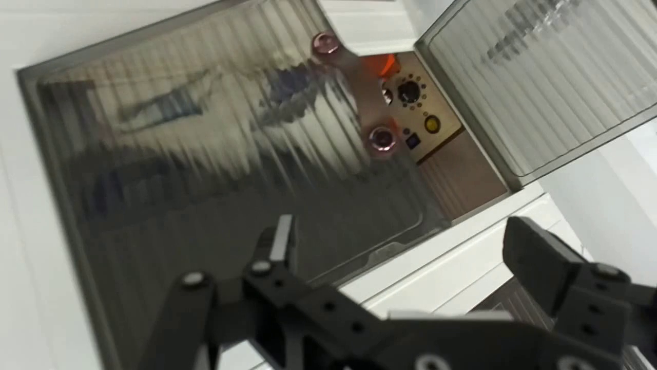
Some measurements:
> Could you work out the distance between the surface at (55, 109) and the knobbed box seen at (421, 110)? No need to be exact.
Best guess: 15 inches.
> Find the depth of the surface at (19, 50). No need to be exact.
Estimated at 9 inches.
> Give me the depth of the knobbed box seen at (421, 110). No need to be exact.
Roughly 19 inches from the viewpoint.
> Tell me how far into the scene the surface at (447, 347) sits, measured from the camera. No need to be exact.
Looks like 3 inches.
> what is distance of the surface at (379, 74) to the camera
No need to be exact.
19 inches, roughly.
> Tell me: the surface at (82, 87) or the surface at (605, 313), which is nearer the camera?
The surface at (605, 313), I think.
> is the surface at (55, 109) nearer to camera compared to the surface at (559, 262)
Nope
